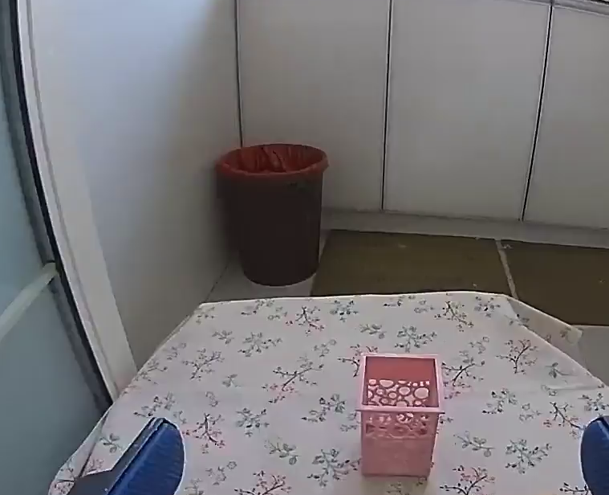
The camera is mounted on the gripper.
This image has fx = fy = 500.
Q1. Where along the depth axis is the point at (603, 312), counting from the camera?
A1. 1.06 m.

Q2. Kindly provide the distance between the point at (598, 117) and the point at (474, 246).
A2. 0.51 m.

Q3. Find the depth of the point at (424, 104).
A3. 1.22 m.

Q4. Is the camera closer to the point at (474, 246) than to the point at (29, 259)? Answer yes or no.
A4. No.

Q5. What's the length of the vector from the point at (29, 259) to the point at (603, 312)?
A5. 1.20 m.

